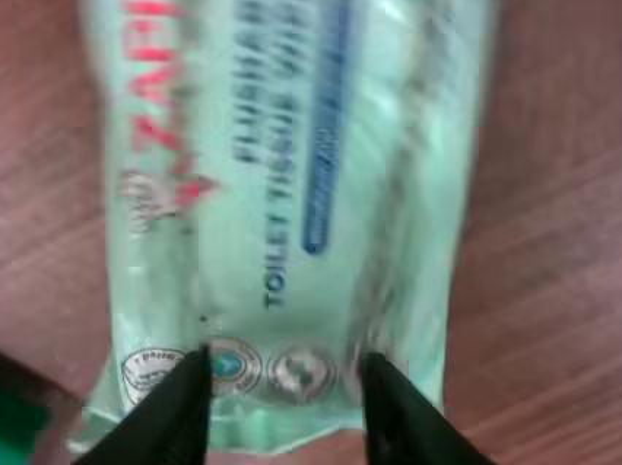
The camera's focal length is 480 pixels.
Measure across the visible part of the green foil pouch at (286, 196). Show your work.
True size ≈ 8.6 cm
Endpoints: (107, 194), (465, 198)
Size in the image = √((465 − 107)² + (198 − 194)²) = 358 px
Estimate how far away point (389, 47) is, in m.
0.099
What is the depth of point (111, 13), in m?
0.102
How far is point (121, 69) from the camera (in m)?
0.103
